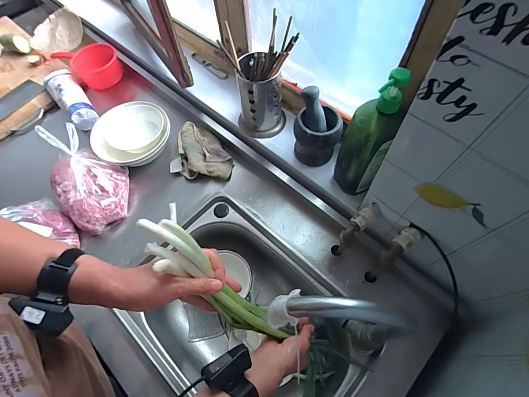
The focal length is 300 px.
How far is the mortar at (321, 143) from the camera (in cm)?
67.9
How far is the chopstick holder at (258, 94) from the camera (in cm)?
71.0
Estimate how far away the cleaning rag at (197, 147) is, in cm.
80.7
